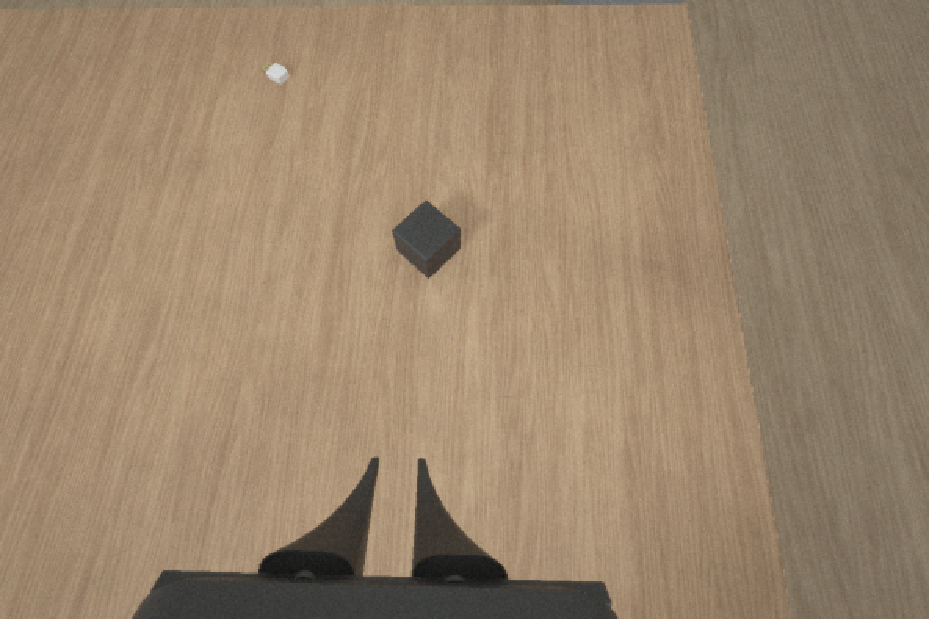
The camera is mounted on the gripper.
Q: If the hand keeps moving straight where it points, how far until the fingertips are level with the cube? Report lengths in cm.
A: 23.7 centimeters.
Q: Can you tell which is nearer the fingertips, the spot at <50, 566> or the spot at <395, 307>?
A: The spot at <395, 307>.
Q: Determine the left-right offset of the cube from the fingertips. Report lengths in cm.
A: Right 0.6 centimeters.
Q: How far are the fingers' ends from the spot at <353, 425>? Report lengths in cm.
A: 21.5 centimeters.
